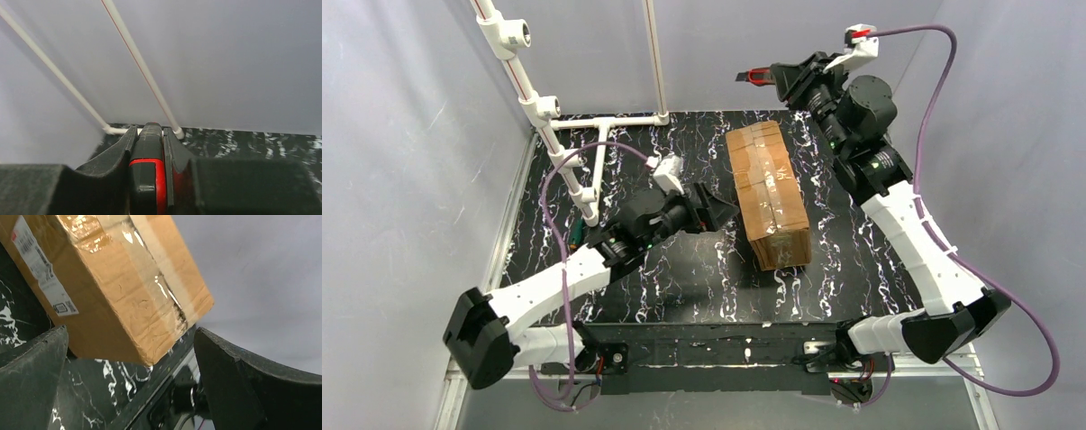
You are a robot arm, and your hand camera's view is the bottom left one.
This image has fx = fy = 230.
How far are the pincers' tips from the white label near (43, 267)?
180 millimetres.
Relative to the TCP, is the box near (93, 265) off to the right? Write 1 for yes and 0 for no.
0
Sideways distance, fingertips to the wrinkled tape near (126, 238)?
Left: 5 millimetres.
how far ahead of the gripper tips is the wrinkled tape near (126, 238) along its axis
111 millimetres.
